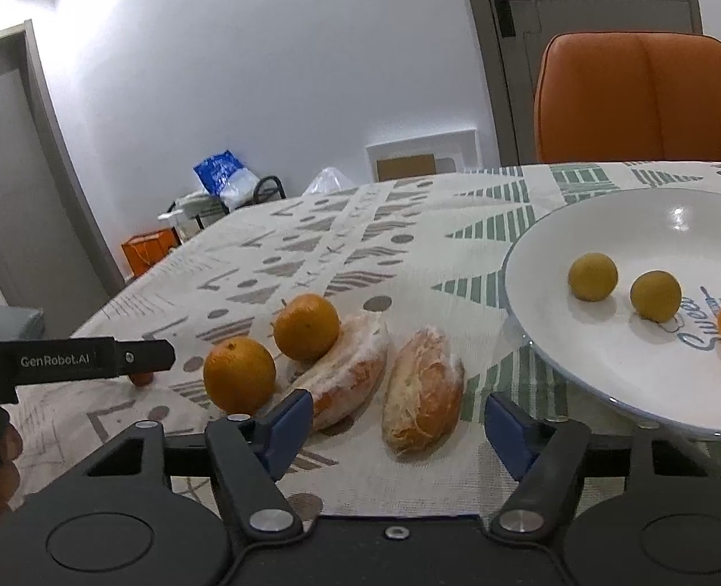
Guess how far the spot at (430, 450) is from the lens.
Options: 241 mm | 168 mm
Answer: 168 mm
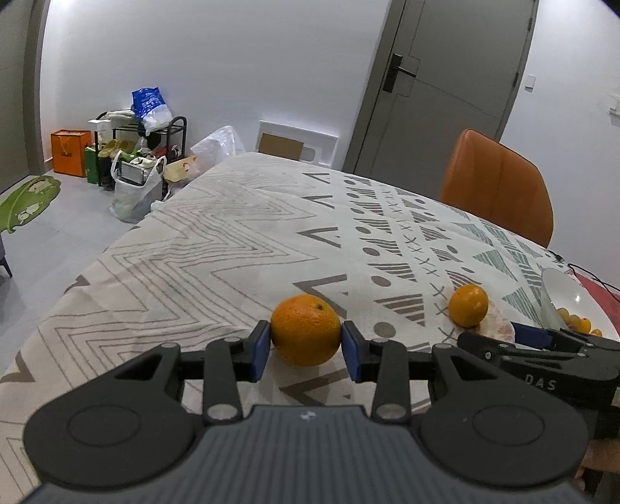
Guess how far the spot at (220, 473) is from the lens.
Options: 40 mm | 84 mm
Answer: 40 mm
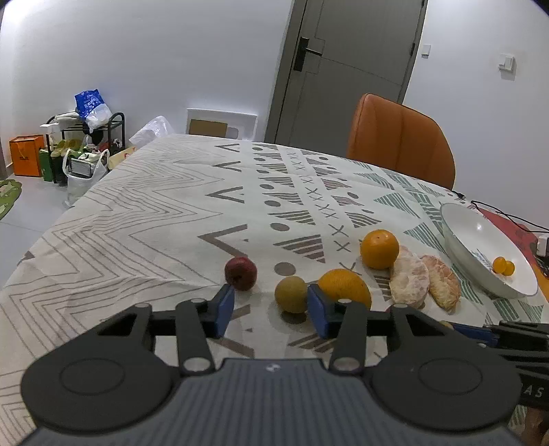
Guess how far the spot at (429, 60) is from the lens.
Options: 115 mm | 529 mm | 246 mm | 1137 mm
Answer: 1137 mm
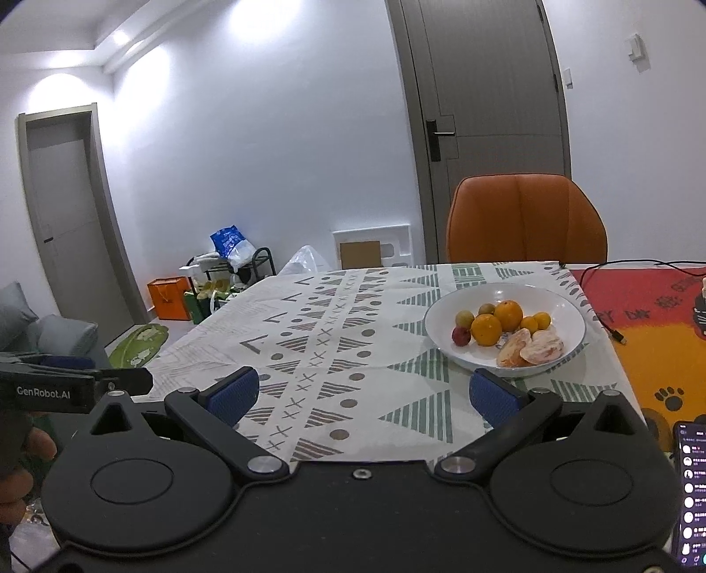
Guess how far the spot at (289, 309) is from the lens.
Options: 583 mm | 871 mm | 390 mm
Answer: 583 mm
